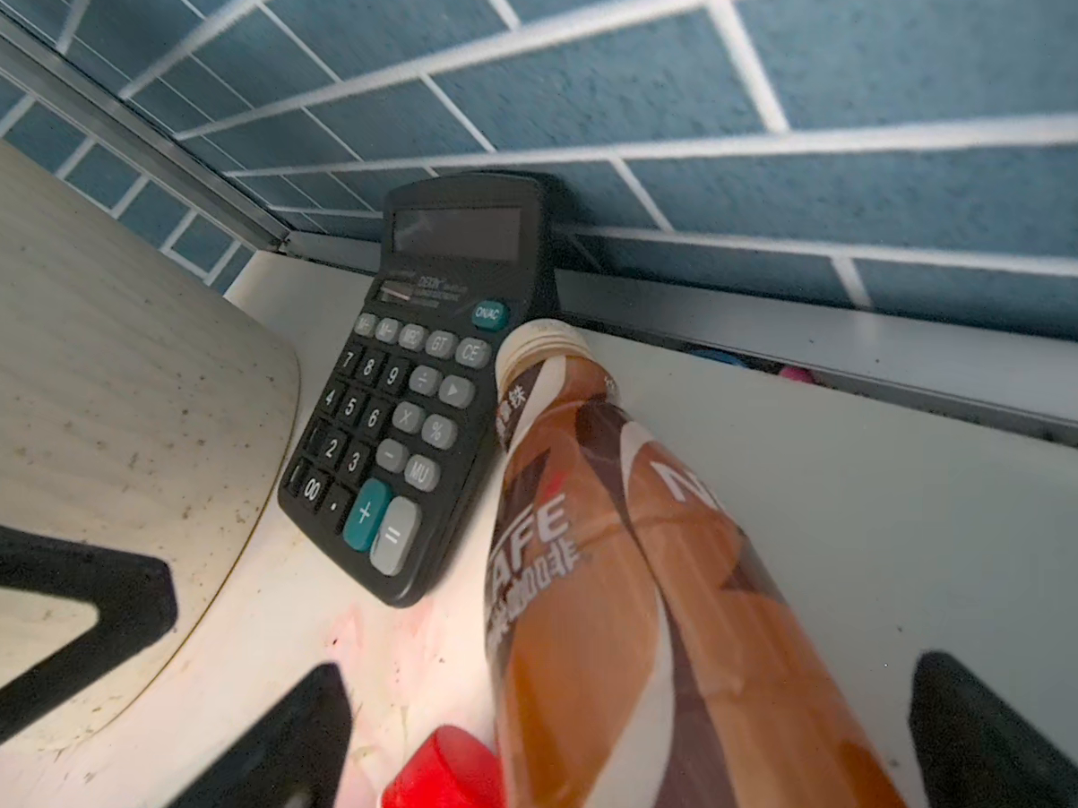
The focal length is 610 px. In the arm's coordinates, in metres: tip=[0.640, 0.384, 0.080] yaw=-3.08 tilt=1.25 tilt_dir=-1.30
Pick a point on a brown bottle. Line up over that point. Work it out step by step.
Brown bottle: at (682, 737)
Where the gripper would land: (616, 690)
Offset right in the image ≈ 0.014 m
Offset up in the image ≈ -0.008 m
Image right, in the arm's axes = (cos(yaw), sin(yaw)) = (cos(-3.08), sin(-3.08)) = (-0.998, -0.062)
Image up, in the arm's axes = (-sin(yaw), cos(yaw)) = (0.062, -0.998)
Move = offset right · image right + offset up · image up = 0.014 · (-0.998, -0.062) + (-0.008) · (0.062, -0.998) = (-0.014, 0.007) m
Target = tip + move = (0.640, 0.384) + (-0.014, 0.007) = (0.626, 0.391) m
Length of the move = √((-0.014)² + 0.007²) = 0.016 m
Lined up before the move (within 0.02 m)? 0.016 < 0.02, so yes
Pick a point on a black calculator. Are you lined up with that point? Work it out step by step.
Black calculator: at (383, 477)
Where the gripper would land: (616, 690)
Offset right in the image ≈ -0.122 m
Offset up in the image ≈ 0.090 m
Image right, in the arm's axes = (cos(yaw), sin(yaw)) = (cos(-3.08), sin(-3.08)) = (-0.998, -0.062)
Image up, in the arm's axes = (-sin(yaw), cos(yaw)) = (0.062, -0.998)
Move = offset right · image right + offset up · image up = -0.122 · (-0.998, -0.062) + 0.090 · (0.062, -0.998) = (0.127, -0.082) m
Target = tip + move = (0.640, 0.384) + (0.127, -0.082) = (0.767, 0.302) m
Length of the move = √(0.127² + (-0.082)²) = 0.151 m
Lined up (within 0.02 m)? 0.151 ≥ 0.02, so no
